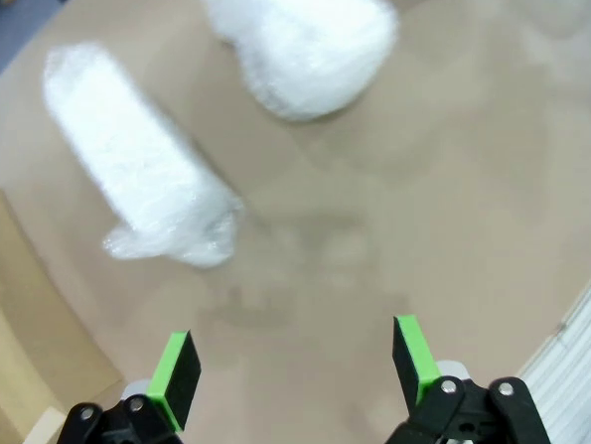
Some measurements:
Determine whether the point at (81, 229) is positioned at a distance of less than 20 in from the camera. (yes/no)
yes
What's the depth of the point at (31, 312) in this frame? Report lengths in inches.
8.7
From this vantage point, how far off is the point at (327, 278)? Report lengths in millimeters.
265
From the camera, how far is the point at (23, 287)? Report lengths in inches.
9.2
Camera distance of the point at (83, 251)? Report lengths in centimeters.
27.7
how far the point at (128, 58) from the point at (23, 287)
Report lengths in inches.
8.8
